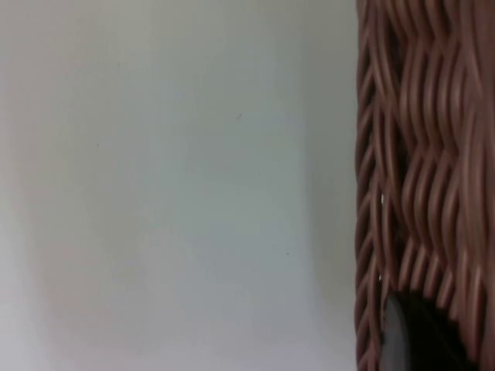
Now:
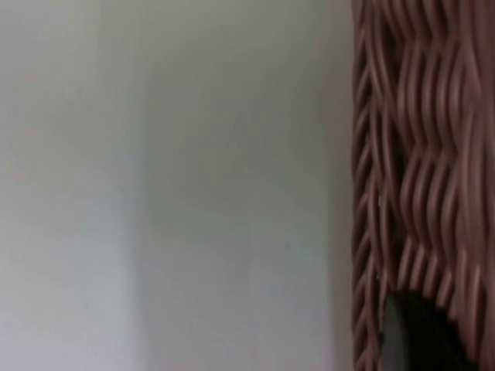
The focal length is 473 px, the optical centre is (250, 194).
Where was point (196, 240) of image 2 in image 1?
[172, 106]
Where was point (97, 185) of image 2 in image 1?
[102, 62]
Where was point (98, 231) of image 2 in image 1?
[105, 94]
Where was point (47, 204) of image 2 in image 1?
[70, 73]
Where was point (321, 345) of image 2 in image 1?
[271, 190]
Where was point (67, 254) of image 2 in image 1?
[85, 109]
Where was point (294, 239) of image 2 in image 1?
[243, 109]
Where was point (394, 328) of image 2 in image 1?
on the gripper
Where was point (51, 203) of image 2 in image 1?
[72, 73]
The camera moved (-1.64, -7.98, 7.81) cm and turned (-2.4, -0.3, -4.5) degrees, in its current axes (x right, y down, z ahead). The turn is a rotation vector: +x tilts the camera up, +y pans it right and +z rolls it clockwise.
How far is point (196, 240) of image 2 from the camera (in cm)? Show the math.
Same point in image 1: (172, 106)
Lens distortion: small
Without the rotation = (172, 106) rotated by (2.4, 0.3, 4.5) degrees = (182, 80)
Parallax in y = 80 - 240 = -160 px
Pixels from centre = 80 - 194 = -114 px
Depth = (focal length × move down - pixels from centre × move ahead) / parallax = (473 × (-7.98) - (-114) × 7.81) / (-160) = (-3774.54 - (-890.34)) / (-160) = -2884.2 / (-160) = 18.0 cm
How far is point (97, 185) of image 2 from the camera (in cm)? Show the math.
Same point in image 1: (102, 62)
Lens distortion: small
Without the rotation = (102, 62) rotated by (2.4, 0.3, 4.5) degrees = (114, 29)
Parallax in y = 29 - 185 = -156 px
Pixels from centre = 29 - 194 = -165 px
Depth = (focal length × move down - pixels from centre × move ahead) / parallax = (473 × (-7.98) - (-165) × 7.81) / (-156) = (-3774.54 - (-1288.65)) / (-156) = -2485.89 / (-156) = 15.9 cm
